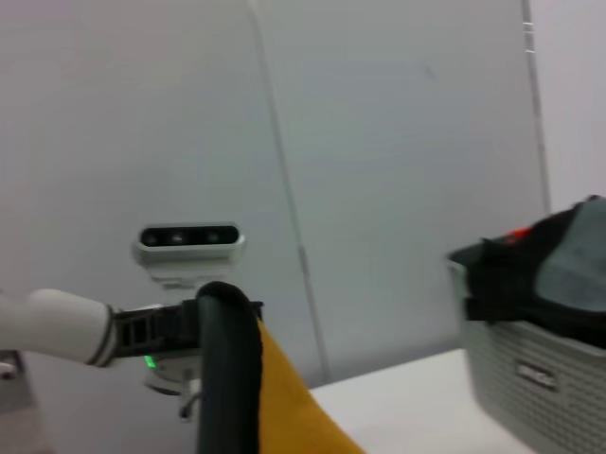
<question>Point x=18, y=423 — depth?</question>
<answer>2703mm</answer>
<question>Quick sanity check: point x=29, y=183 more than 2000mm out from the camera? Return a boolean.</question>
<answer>false</answer>
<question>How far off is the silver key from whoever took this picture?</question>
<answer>silver key not found</answer>
